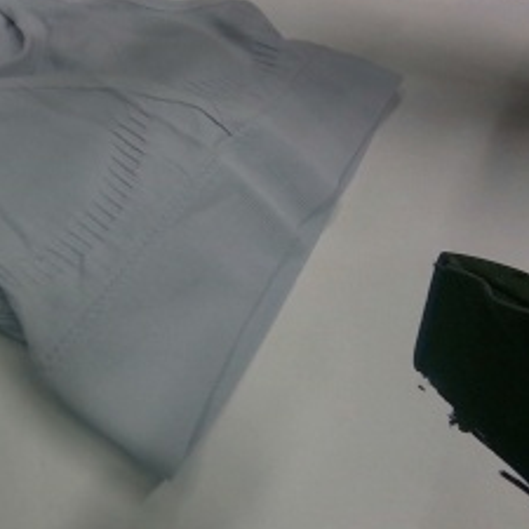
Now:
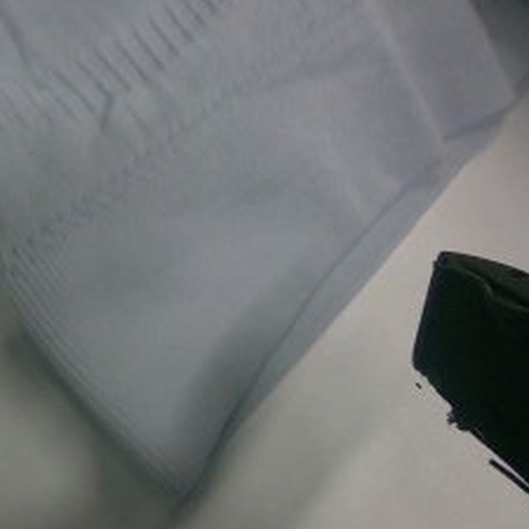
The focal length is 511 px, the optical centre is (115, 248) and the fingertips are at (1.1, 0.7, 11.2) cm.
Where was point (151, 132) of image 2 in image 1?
[110, 270]
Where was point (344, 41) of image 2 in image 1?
[213, 185]
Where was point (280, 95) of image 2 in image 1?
[183, 227]
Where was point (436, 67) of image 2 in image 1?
[278, 181]
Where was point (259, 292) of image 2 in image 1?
[200, 347]
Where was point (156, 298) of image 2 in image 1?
[135, 365]
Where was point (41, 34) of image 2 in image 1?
[33, 228]
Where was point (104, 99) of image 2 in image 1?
[78, 257]
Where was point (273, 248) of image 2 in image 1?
[202, 319]
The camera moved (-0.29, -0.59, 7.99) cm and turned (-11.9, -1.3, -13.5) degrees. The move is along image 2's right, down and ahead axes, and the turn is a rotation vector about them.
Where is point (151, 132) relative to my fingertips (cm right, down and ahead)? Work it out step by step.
In image 1: (110, 270)
Lens distortion: small
Corrected for the turn = (110, 270) rotated by (11.9, 1.3, 13.5) degrees = (129, 164)
Parallax in y = 164 − 132 = 32 px
Pixels from centre = 164 − 248 = -84 px
Depth = (focal length × move down − pixels from centre × move ahead) / parallax = (511 × (-0.59) − (-84) × 7.99) / 32 = (-301.49 − (-671.16)) / 32 = 369.67 / 32 = 11.6 cm
Right of the camera = (x − centre x) × depth / focal length = (151 − 115) × 11.6 / 511 = 0.8 cm
Down from the camera = (y − centre y) × depth / focal length = (132 − 248) × 11.6 / 511 = -2.6 cm
From the fingertips = (right, down, depth) − fingertips = (0.8, -2.6, 11.6) − (1.1, 0.7, 11.2) = (-0.3, -3.3, 0.4) cm
Between the fingers? no
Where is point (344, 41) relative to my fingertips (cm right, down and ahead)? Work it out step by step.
In image 1: (213, 185)
Lens distortion: small
Corrected for the turn = (213, 185) rotated by (11.9, 1.3, 13.5) degrees = (255, 101)
Parallax in x = 255 − 344 = -89 px
Pixels from centre = 255 − 115 = 140 px
Depth = (focal length × move right − pixels from centre × move ahead) / parallax = (511 × (-0.29) − 140 × 7.99) / (-89) = (-148.19 − 1118.6) / (-89) = -1266.79 / (-89) = 14.2 cm
Right of the camera = (x − centre x) × depth / focal length = (344 − 115) × 14.2 / 511 = 6.4 cm
Down from the camera = (y − centre y) × depth / focal length = (41 − 248) × 14.2 / 511 = -5.8 cm
From the fingertips = (right, down, depth) − fingertips = (6.4, -5.8, 14.2) − (1.1, 0.7, 11.2) = (5.3, -6.5, 3.0) cm
Between the fingers? no
